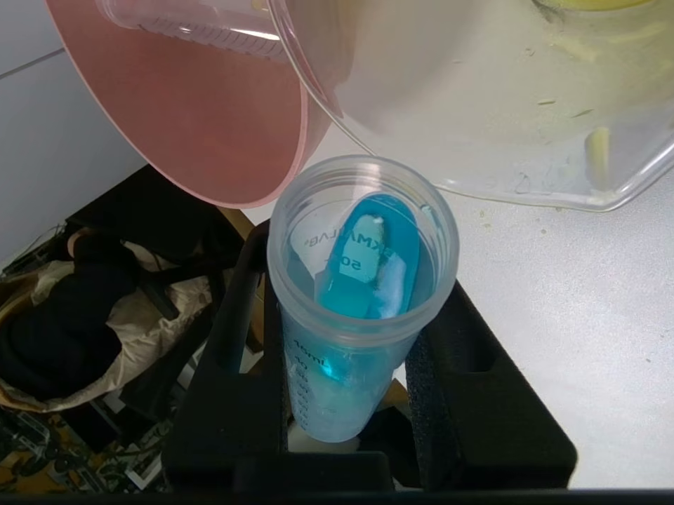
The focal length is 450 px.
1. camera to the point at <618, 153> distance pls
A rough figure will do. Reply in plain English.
The distance between the lens and the point at <618, 153> is 8 centimeters.
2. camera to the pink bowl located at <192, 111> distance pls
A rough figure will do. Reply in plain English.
The distance between the lens and the pink bowl located at <192, 111> is 24 centimeters.
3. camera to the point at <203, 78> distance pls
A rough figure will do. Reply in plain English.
The distance between the lens and the point at <203, 78> is 24 centimeters.
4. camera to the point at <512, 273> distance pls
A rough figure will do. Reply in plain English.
The distance between the lens and the point at <512, 273> is 24 centimeters.
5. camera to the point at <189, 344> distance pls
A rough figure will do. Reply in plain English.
The distance between the lens and the point at <189, 344> is 99 centimeters.
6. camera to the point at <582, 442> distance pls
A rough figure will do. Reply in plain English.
The distance between the lens and the point at <582, 442> is 29 centimeters.
